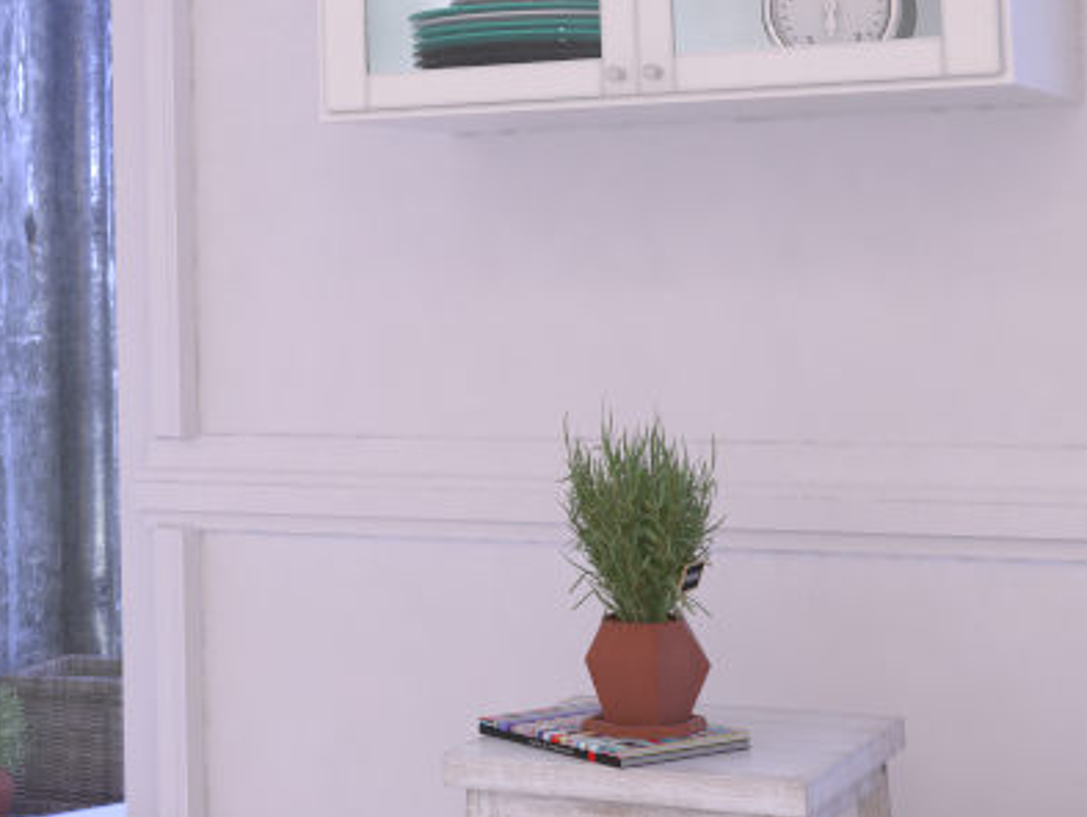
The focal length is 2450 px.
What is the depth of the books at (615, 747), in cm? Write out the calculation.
Opposite edges: (483, 735), (748, 747)
Physical size: about 29.1 cm
Size in pixels = sqrt((748 - 483)^2 + (747 - 735)^2) = 265 px
Distance from the camera = focal length * physical size / size in pixels = 2450 * 29.1 / 265 = 269.0 cm
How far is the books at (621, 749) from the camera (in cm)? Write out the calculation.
Opposite edges: (495, 715), (739, 751)
Physical size: about 27.1 cm
Size in pixels = sqrt((739 - 495)^2 + (751 - 715)^2) = 247 px
Distance from the camera = focal length * physical size / size in pixels = 2450 * 27.1 / 247 = 268.8 cm
